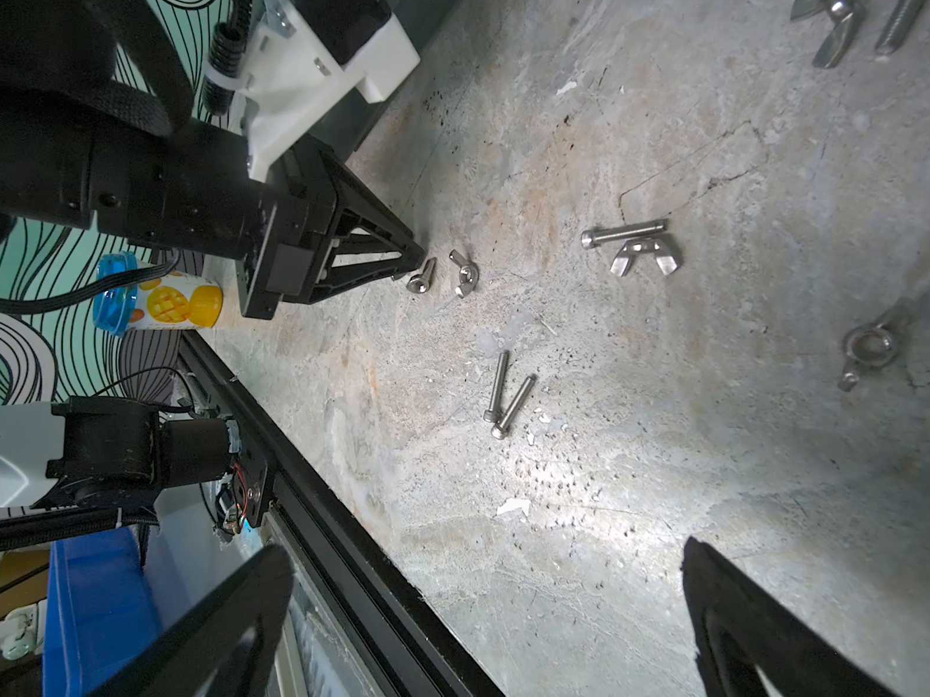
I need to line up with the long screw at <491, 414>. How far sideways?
Just about 0.8 cm right.
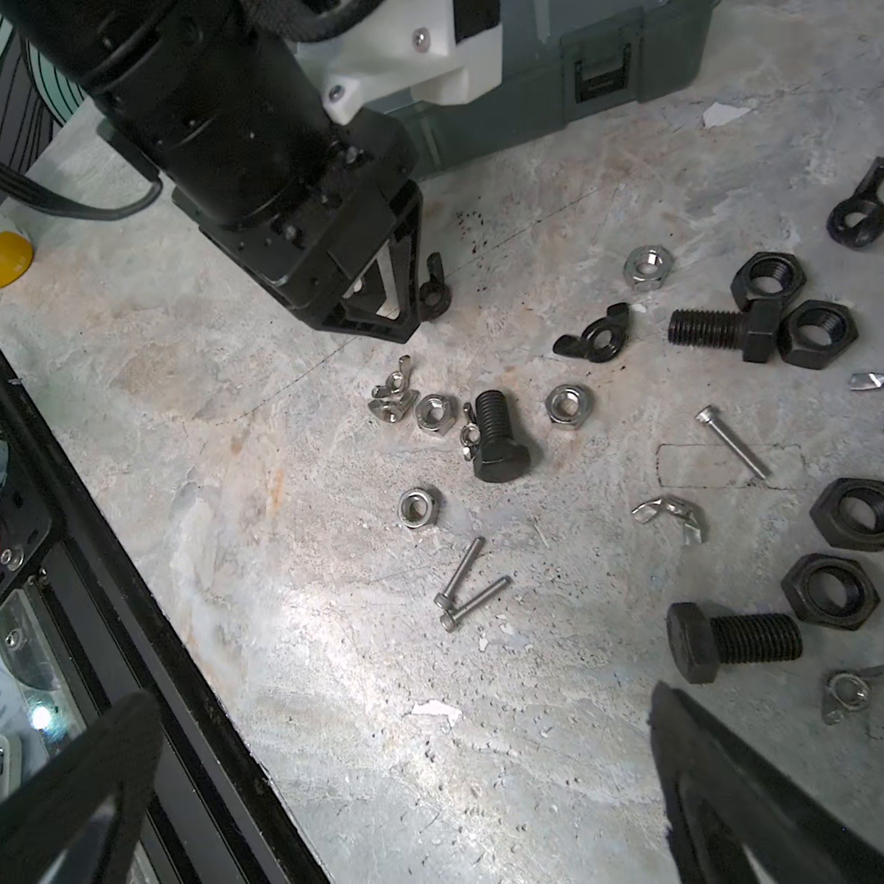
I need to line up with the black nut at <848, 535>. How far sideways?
Just about 16.9 cm right.
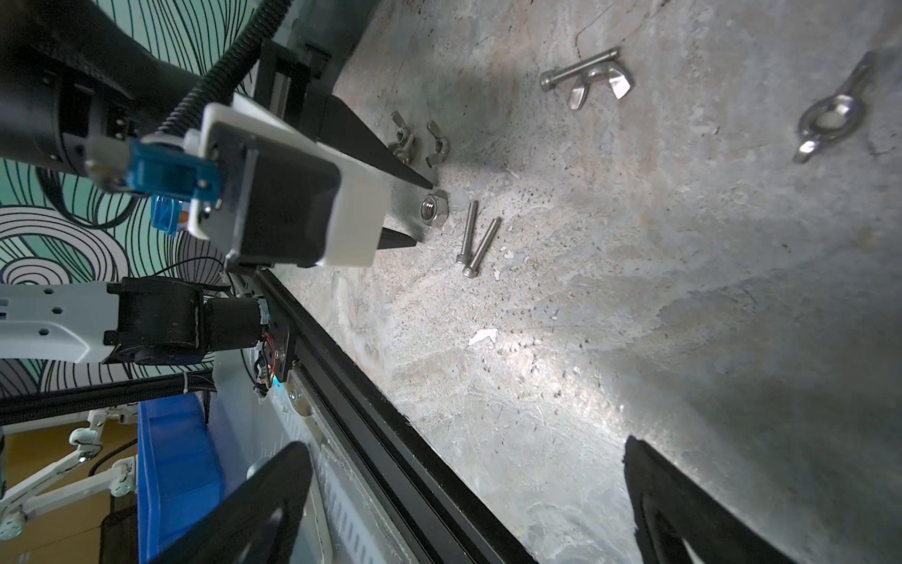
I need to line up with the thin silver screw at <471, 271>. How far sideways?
Just about 0.7 cm right.
